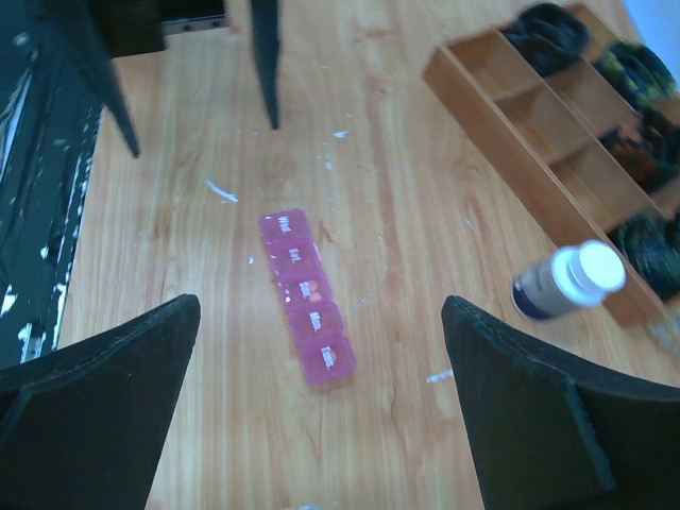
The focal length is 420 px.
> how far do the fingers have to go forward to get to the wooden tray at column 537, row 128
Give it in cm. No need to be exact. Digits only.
34
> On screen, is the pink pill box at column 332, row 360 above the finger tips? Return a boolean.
False
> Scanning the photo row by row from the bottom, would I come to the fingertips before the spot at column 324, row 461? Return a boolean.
False
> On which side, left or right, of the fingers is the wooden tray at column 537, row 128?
right
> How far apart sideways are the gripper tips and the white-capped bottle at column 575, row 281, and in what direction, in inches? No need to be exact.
8 to the right
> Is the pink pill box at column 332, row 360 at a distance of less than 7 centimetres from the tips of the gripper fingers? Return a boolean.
False
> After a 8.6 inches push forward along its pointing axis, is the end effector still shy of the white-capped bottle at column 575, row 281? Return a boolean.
False
